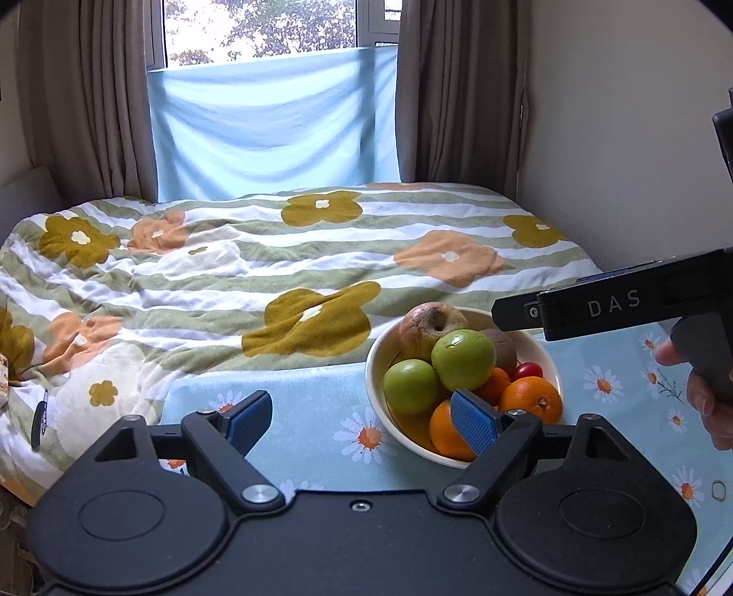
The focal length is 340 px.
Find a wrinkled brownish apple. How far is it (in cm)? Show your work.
Pixel: (429, 327)
Edges: (400, 352), (453, 307)
Span in the image = √((453 − 400)² + (352 − 307)²) = 70 px
Physical span ≈ 6.9 cm
Depth = focal length × physical span ÷ span in the image = 340 × 6.9 ÷ 70 = 33.5 cm
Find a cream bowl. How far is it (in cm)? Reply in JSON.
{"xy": [373, 366], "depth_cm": 32.4}
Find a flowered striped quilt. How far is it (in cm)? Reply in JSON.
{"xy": [275, 257], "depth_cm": 88.5}
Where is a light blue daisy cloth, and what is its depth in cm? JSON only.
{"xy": [320, 412], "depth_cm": 32.3}
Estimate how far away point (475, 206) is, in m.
1.128
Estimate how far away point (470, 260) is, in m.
0.849
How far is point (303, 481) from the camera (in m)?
0.268
